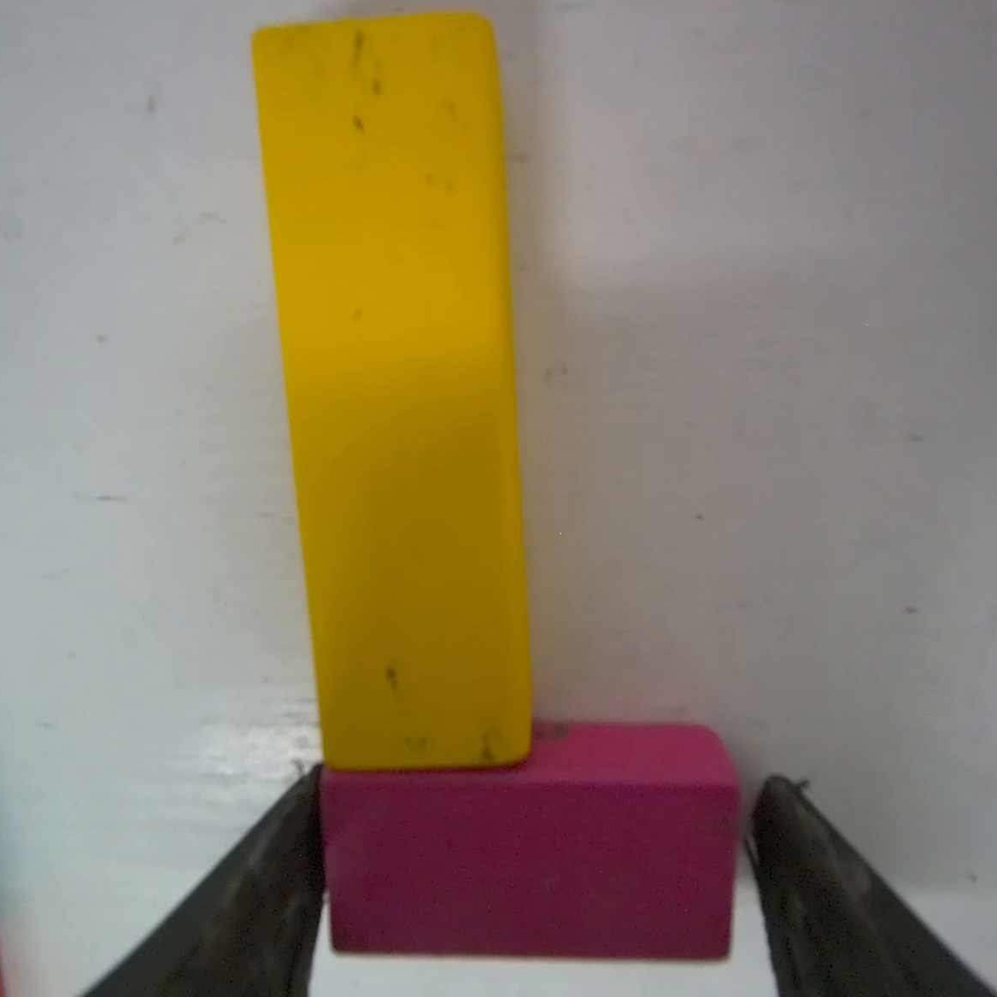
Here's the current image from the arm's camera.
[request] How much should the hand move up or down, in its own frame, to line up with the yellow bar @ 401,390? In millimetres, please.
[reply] 64 millimetres up
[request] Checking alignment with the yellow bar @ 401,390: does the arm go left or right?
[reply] left
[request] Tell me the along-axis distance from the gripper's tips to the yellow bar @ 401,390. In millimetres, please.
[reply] 12 millimetres
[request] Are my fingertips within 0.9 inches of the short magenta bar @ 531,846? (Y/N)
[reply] Y
